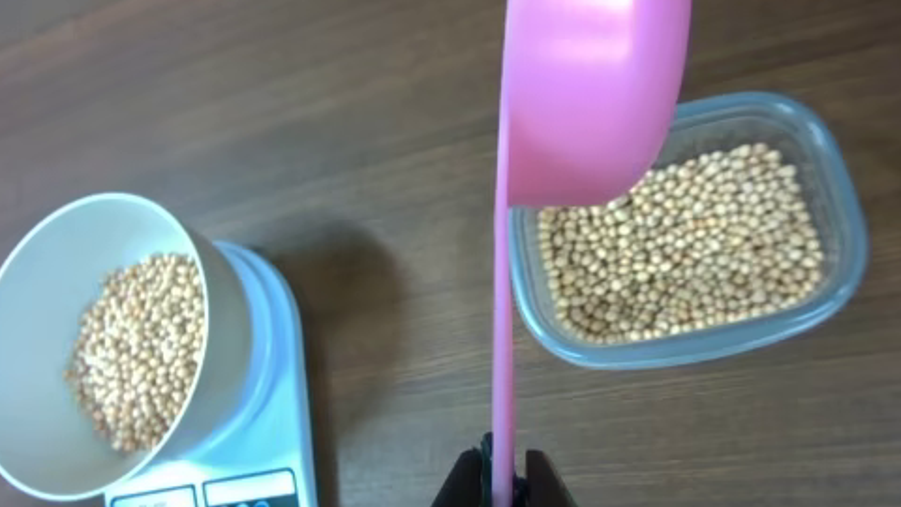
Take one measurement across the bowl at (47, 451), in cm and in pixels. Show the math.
True size ≈ 15.7 cm
Opposite edges: (43, 219), (154, 458)
Size in the image = sqrt((154 - 43)^2 + (458 - 219)^2) = 264 px
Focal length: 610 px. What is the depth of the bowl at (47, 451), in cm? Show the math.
Distance = focal length * true size / size in the image = 610 * 15.7 / 264 = 36.3 cm
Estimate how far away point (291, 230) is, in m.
0.435
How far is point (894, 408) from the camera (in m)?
0.310
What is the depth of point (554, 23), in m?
0.108
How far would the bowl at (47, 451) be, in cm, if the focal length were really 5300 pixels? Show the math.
Distance = focal length * true size / size in the image = 5300 * 15.7 / 264 = 315.2 cm
